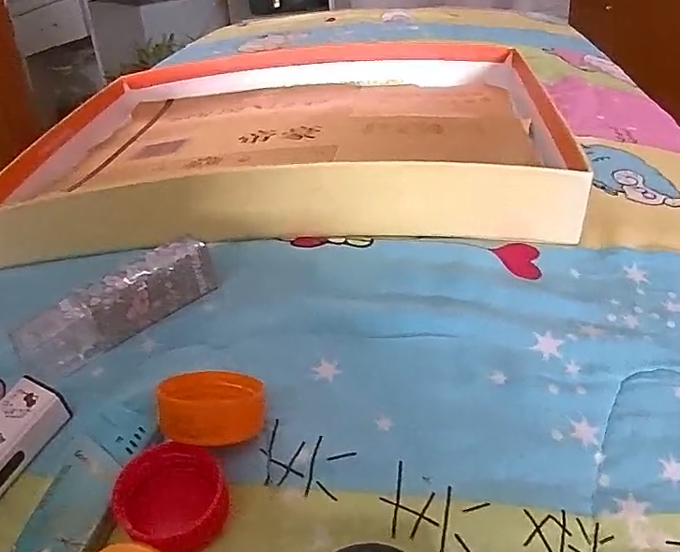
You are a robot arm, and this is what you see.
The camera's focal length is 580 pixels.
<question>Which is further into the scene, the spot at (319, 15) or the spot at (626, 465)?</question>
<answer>The spot at (319, 15)</answer>
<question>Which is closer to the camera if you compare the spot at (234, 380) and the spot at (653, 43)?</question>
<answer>The spot at (234, 380)</answer>
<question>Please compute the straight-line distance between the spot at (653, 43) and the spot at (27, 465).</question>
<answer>985 mm</answer>
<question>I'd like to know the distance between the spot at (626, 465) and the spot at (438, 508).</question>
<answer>55 mm</answer>
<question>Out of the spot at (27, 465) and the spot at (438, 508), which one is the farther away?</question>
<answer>The spot at (27, 465)</answer>
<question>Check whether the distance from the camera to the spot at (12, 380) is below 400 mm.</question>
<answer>Yep</answer>
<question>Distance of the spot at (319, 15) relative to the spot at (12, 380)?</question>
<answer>708 mm</answer>
